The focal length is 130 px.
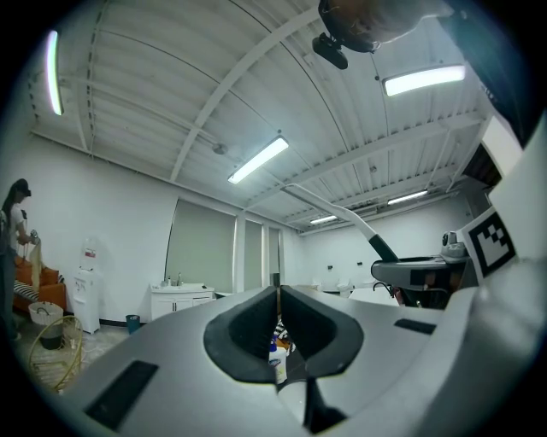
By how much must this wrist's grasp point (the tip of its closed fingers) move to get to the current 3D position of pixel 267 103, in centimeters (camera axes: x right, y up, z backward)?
(-10.0, 137.1, -105.1)

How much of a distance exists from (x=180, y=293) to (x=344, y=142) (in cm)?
333.6

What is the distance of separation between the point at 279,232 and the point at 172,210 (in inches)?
131.27

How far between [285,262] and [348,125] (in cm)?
405.6

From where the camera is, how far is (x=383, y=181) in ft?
8.140

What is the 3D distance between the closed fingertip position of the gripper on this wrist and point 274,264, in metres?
4.218

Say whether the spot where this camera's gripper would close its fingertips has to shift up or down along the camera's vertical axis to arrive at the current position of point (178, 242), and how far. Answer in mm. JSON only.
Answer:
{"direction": "down", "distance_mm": 386}

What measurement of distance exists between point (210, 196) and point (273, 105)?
7.777 ft

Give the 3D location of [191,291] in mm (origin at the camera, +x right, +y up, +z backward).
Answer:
(-1296, -1103, -1632)

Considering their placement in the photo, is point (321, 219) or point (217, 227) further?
point (321, 219)

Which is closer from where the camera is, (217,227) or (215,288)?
(215,288)

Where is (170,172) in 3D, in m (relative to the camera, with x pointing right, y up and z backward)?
(-2.017, 0.915, -2.004)

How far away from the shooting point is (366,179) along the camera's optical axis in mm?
2475

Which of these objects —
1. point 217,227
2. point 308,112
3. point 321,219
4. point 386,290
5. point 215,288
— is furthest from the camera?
point 321,219

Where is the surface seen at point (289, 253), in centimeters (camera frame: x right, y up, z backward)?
(50.8, -122.6, -455.3)

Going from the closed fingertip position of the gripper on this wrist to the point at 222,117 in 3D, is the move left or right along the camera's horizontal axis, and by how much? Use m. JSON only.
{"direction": "left", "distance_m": 0.652}

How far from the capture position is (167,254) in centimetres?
190.4

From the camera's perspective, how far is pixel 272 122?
139.8cm

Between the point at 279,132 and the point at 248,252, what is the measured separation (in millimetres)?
2869

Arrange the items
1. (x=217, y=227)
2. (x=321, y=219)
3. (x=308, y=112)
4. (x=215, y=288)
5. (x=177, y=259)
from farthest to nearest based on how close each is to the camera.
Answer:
(x=321, y=219) > (x=217, y=227) > (x=215, y=288) > (x=177, y=259) > (x=308, y=112)

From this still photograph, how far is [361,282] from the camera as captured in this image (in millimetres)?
3579

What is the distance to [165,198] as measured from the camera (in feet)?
6.694

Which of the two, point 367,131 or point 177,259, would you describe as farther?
point 177,259

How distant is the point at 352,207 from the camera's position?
380.5cm

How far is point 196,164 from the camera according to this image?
6.481 ft

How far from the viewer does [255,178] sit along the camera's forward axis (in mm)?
2514

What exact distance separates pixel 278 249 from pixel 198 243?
263.9cm
